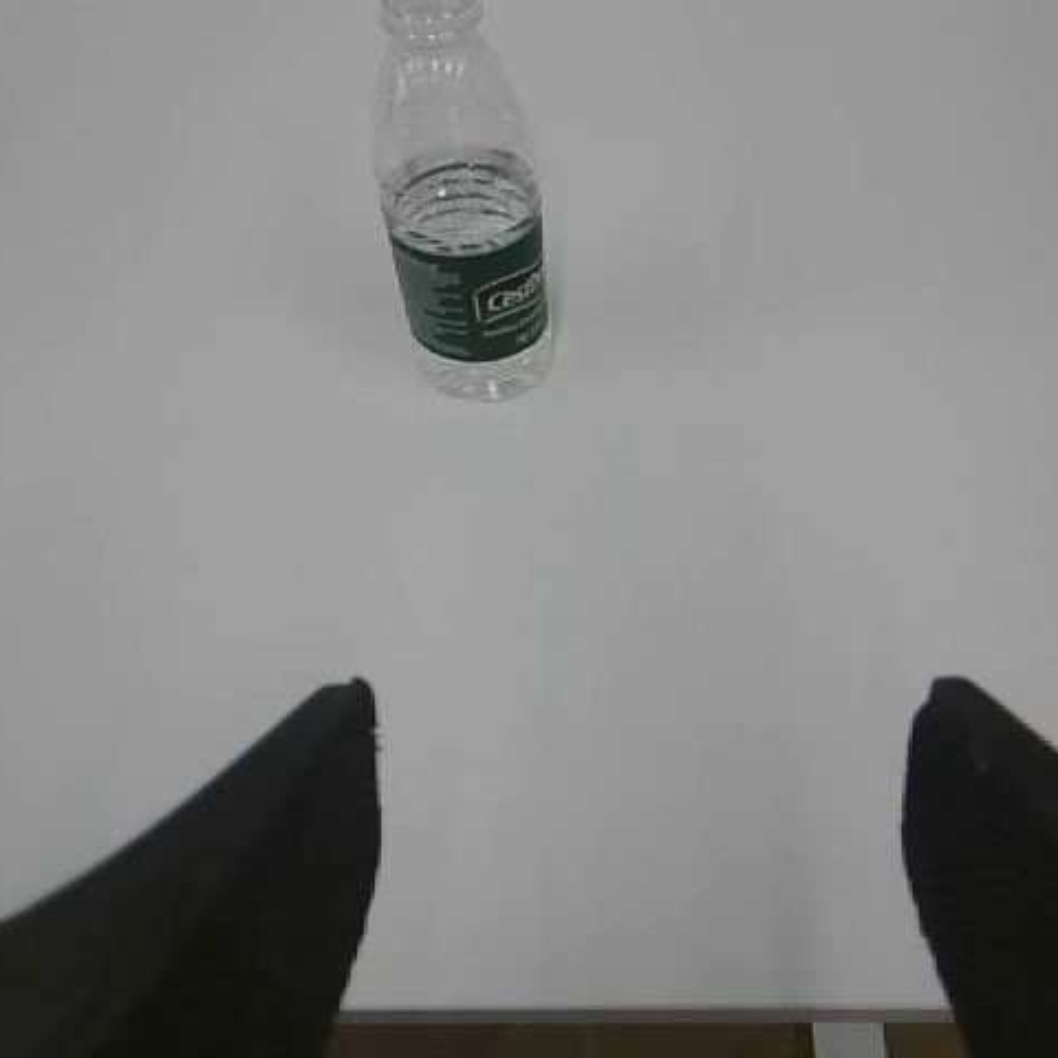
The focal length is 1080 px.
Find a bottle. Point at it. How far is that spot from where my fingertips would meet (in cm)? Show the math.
Where the fingertips would meet: at (633, 716), depth ≈ 12.1 cm
Bottle: at (468, 208), depth ≈ 38.6 cm
Ahead = object depth − fingertip depth = 38.6 − 12.1 = 26.5 cm
Right of the fingertips ≈ -6.1 cm
Down from the fingertips ≈ -12.6 cm
Distance = √(ahead² + right² + down²) = √(26.5² + (-6.1)² + (-12.6)²) = 30.0 cm
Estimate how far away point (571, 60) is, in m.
0.62
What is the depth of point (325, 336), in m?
0.48
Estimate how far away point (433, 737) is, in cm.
36.5
